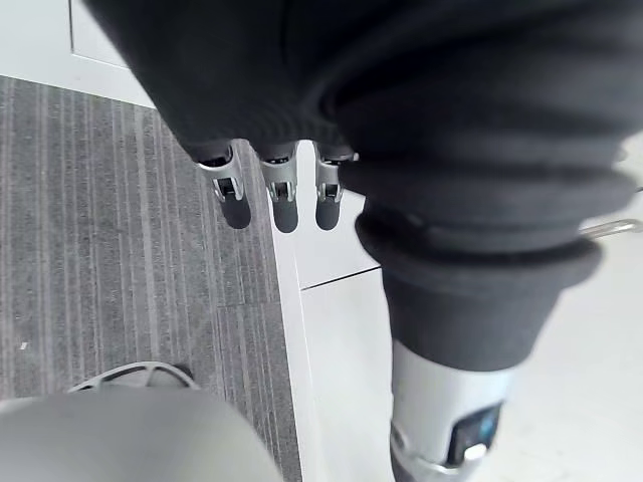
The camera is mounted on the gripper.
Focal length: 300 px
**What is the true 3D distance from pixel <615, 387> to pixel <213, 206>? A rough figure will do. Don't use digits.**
six hundred forty-seven millimetres

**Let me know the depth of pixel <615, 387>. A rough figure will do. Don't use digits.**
two hundred forty-four millimetres

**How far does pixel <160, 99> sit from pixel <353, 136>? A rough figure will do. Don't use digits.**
forty-six millimetres

